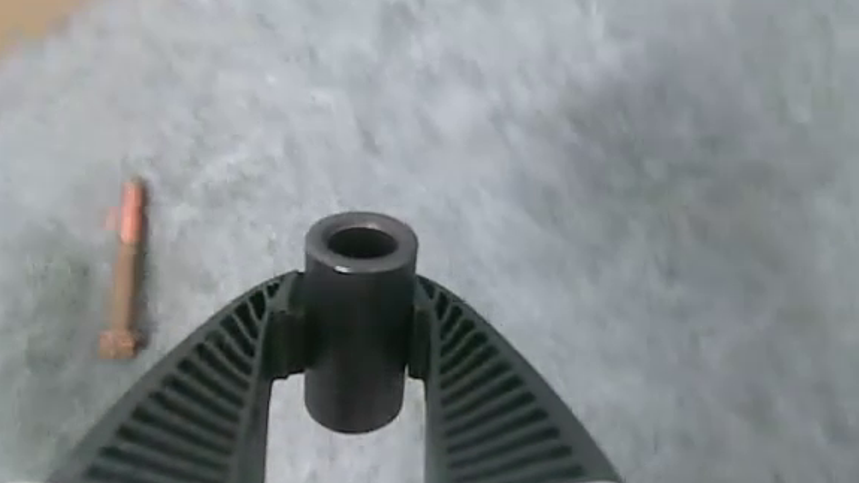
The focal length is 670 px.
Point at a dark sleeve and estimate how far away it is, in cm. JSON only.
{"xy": [359, 323], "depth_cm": 11.5}
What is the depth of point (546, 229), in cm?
24.6
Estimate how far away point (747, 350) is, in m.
0.218
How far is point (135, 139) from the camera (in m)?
0.306
